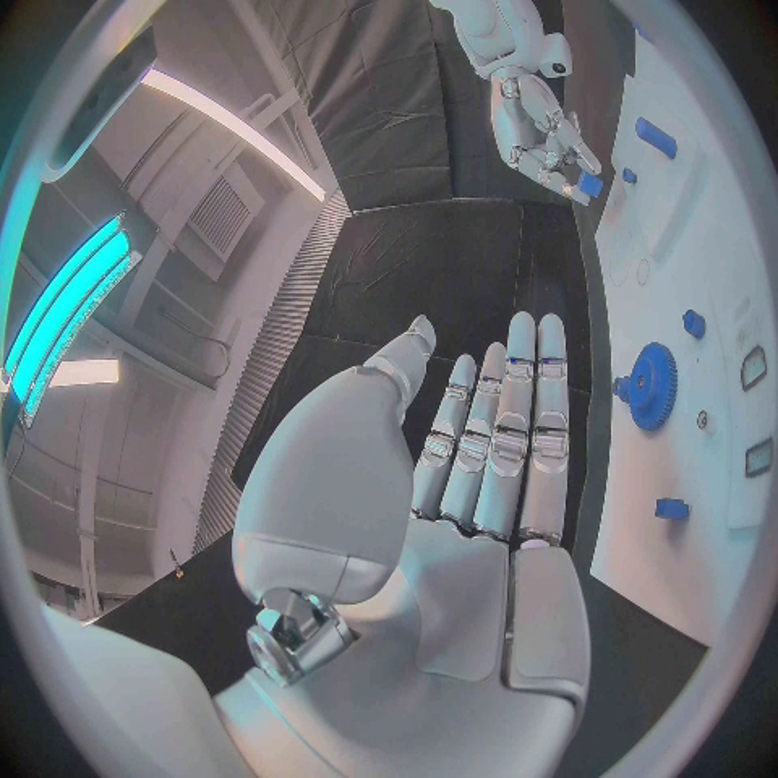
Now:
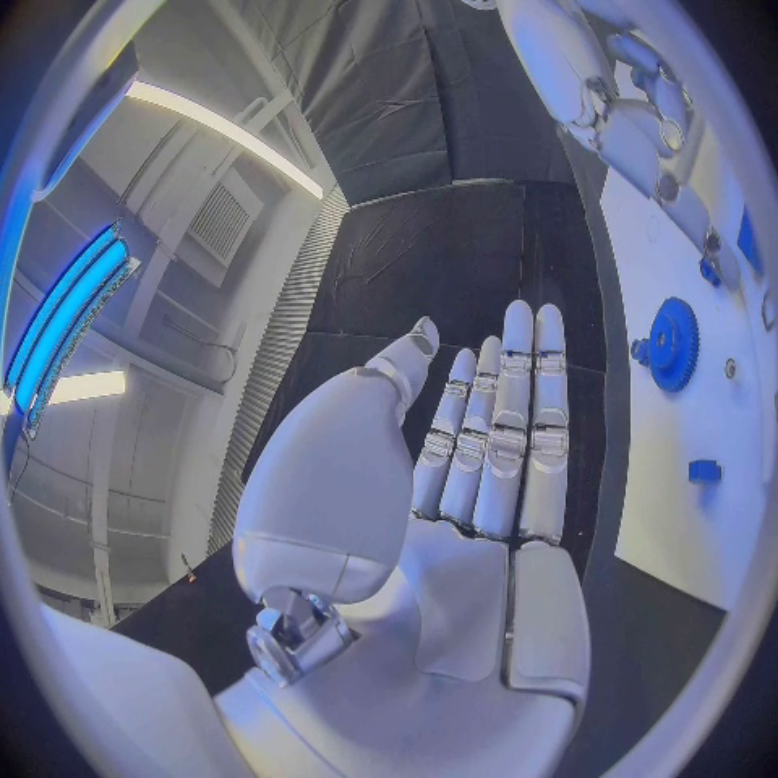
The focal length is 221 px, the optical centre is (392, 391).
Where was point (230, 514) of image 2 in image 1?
[219, 511]
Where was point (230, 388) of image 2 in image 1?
[223, 384]
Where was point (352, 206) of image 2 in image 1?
[353, 212]
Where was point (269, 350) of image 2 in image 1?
[264, 349]
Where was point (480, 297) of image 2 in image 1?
[475, 313]
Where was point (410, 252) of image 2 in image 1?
[409, 263]
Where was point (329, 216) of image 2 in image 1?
[330, 219]
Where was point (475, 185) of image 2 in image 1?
[476, 201]
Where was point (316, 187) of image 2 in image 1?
[318, 189]
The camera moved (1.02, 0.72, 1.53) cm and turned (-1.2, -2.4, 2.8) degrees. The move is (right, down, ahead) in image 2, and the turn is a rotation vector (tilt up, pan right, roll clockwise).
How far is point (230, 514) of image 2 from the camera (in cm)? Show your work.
Same point in image 1: (219, 511)
Lens distortion: too large to triangulate
Estimated depth ≈ 106.4 cm
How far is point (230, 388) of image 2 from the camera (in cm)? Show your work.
Same point in image 1: (223, 384)
Lens distortion: too large to triangulate
Estimated depth ≈ 138.5 cm
